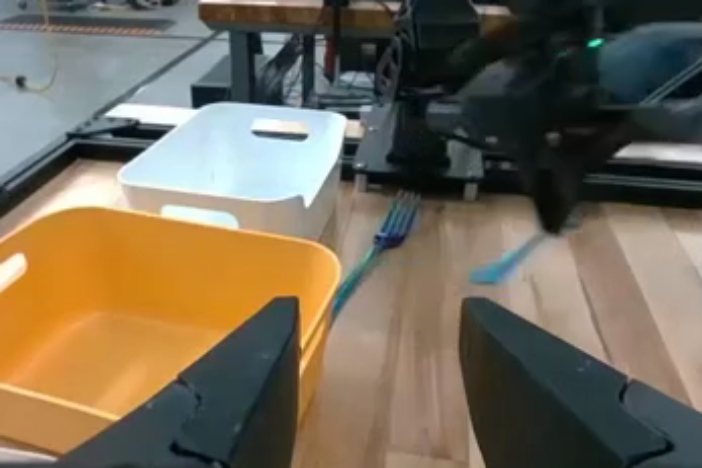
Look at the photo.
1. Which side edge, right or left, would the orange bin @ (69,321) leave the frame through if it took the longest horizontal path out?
Right.
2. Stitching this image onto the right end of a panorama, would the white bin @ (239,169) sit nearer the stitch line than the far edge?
Yes.
